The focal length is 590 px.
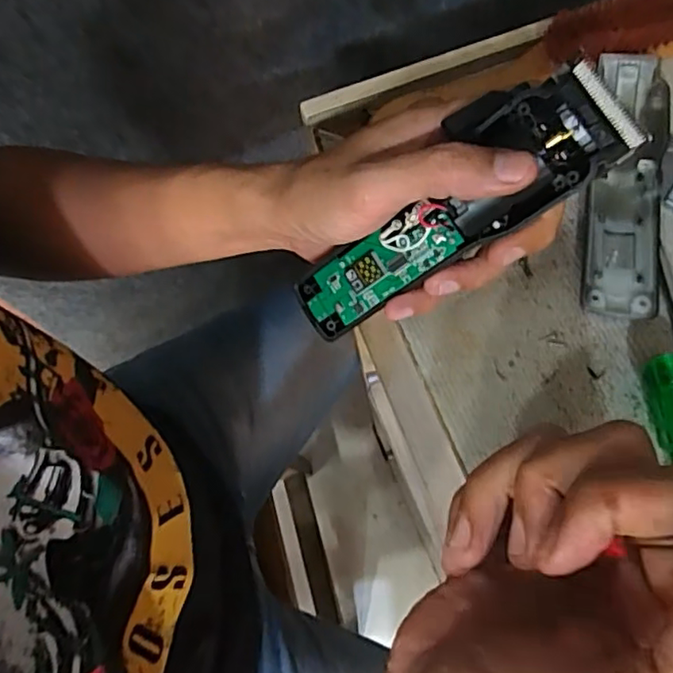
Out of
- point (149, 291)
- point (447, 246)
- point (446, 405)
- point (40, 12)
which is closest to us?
point (447, 246)

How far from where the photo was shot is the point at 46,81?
507 mm

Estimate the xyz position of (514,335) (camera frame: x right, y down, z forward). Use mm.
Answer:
(88, -2, 290)

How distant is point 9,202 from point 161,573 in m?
0.245

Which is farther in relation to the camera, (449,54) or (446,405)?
(449,54)

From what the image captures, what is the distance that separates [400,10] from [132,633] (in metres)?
0.558

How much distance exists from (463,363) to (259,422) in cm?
36.5

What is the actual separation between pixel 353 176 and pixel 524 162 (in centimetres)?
6.8

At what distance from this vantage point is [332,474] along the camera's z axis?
3.823 feet

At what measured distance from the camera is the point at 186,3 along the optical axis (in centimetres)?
48.0

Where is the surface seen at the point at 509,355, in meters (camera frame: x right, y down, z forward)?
(0.085, 0.007, 0.287)

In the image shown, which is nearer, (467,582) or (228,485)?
(467,582)

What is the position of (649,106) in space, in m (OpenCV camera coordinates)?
(0.178, -0.131, 0.313)

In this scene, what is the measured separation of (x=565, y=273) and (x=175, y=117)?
45.1 cm

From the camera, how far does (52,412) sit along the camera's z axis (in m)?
0.314

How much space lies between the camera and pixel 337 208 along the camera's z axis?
0.246 metres

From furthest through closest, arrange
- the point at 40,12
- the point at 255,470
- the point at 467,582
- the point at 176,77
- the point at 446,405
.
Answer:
the point at 255,470 → the point at 176,77 → the point at 40,12 → the point at 446,405 → the point at 467,582

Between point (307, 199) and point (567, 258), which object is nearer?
point (307, 199)

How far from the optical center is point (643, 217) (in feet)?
0.965

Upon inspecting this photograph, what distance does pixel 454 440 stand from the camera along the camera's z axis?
0.904 ft

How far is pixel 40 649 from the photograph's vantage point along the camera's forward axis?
278 millimetres

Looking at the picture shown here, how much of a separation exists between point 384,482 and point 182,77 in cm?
79.6

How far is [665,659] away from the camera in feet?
0.428
